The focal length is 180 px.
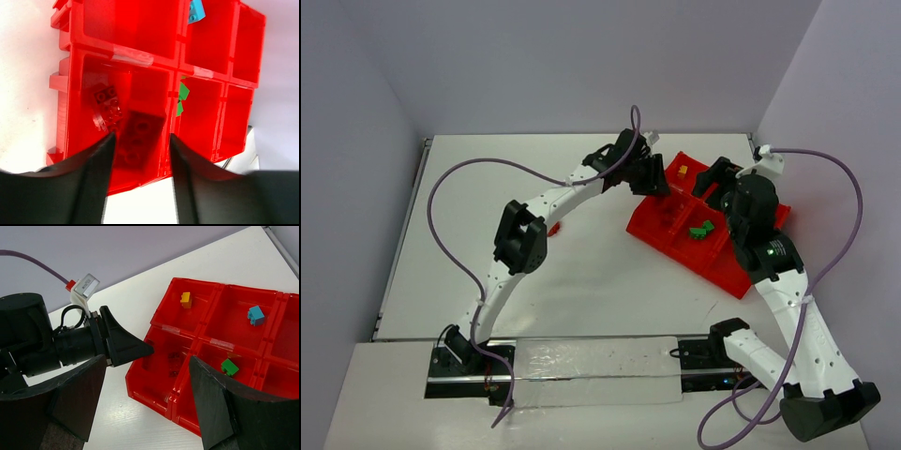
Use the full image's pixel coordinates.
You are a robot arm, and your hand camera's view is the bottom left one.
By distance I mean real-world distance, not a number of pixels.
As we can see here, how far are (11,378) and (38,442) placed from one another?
199 mm

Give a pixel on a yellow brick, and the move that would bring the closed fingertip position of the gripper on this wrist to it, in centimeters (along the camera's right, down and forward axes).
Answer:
[186,299], offset (9.2, -11.6, 32.7)

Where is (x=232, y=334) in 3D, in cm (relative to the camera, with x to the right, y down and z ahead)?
(18.4, -0.6, 42.3)

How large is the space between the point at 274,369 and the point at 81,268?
0.584m

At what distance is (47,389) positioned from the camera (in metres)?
0.078

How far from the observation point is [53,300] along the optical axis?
2.255 ft

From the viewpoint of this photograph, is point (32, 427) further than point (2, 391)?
No

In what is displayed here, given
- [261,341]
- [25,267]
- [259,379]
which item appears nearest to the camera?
[259,379]

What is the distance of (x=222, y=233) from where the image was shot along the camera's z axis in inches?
21.37

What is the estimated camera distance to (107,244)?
0.527 meters

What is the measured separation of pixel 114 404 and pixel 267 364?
360mm

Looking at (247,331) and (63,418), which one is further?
(247,331)

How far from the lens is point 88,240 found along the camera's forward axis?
50.8 cm

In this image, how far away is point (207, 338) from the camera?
36.1 cm

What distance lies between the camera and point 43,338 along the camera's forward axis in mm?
233

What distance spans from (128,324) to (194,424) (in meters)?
0.334

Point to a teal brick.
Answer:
(255,315)

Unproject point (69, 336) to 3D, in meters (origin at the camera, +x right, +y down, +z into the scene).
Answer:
(-0.119, -0.001, 0.260)

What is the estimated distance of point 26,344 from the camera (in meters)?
0.227
